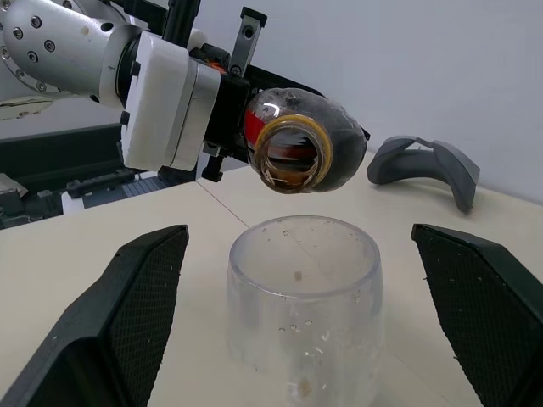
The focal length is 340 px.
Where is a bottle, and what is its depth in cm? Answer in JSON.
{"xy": [321, 136], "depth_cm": 12.8}
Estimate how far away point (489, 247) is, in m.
0.075
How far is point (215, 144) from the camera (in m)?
0.180
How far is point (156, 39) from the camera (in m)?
0.116
